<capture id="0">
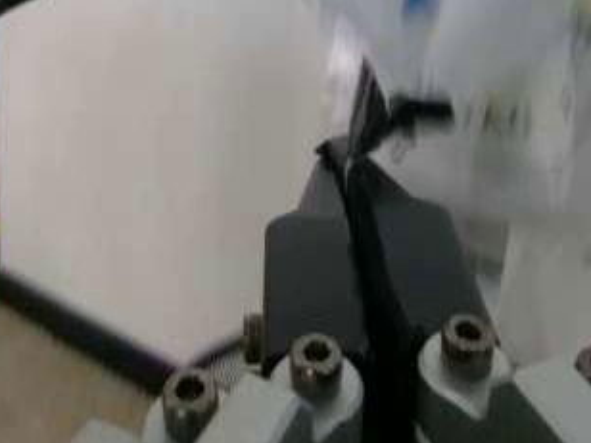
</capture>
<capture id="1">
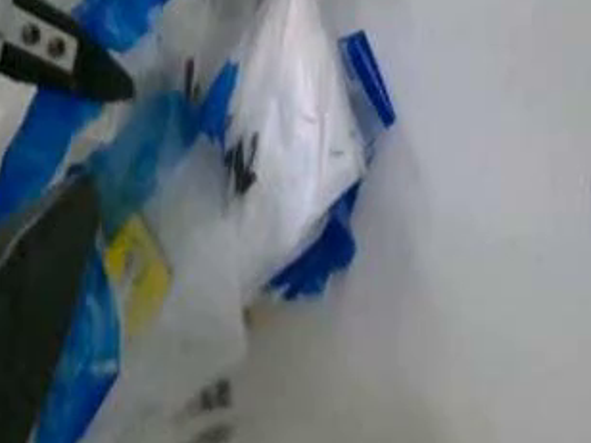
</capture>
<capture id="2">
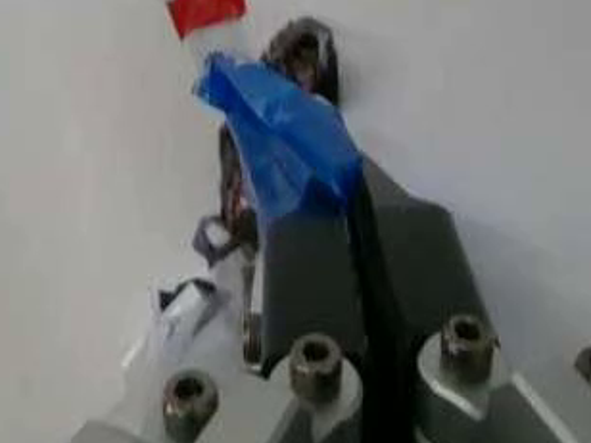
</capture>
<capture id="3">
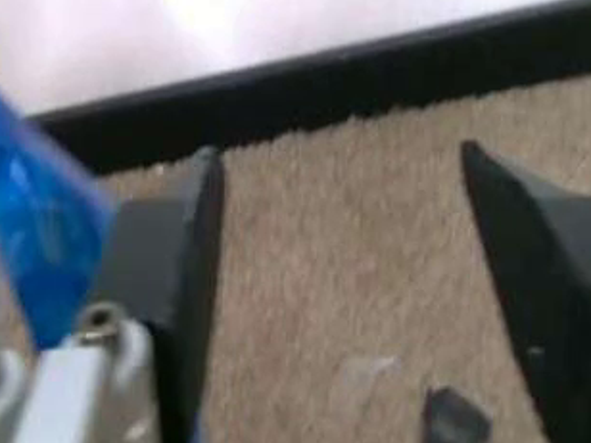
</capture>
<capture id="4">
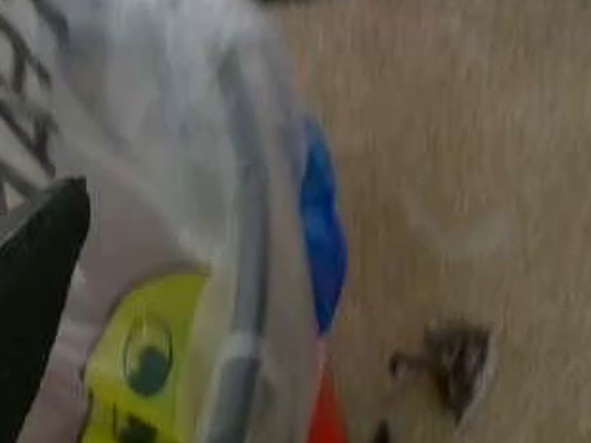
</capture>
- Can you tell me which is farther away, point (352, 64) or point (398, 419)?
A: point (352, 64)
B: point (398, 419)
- A
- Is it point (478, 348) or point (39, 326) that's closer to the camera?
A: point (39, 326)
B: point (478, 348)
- A
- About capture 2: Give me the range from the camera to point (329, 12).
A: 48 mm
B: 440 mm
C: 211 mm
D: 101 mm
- B
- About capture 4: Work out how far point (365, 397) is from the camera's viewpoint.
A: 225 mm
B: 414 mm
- B
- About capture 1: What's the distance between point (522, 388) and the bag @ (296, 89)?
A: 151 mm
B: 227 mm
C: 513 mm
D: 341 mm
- B
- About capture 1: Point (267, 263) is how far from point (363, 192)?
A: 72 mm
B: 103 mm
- B
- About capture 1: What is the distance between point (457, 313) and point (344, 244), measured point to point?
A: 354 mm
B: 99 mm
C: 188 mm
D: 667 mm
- B
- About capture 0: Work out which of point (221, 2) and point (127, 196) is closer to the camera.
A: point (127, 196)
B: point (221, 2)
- B
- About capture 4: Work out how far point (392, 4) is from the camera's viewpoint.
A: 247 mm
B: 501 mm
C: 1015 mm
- B
